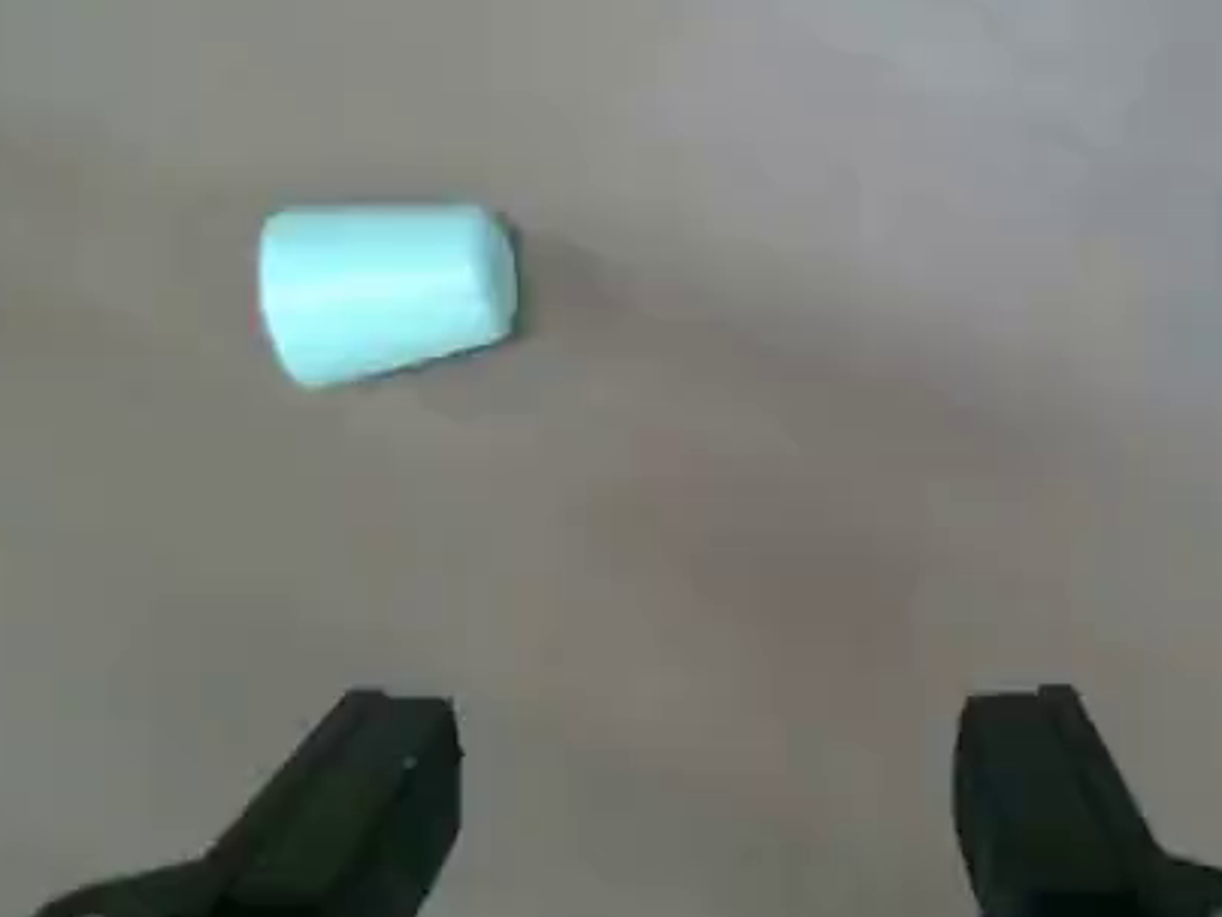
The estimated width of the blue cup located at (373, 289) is 6.6 centimeters.
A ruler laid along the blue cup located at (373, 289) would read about 9.6 centimeters.
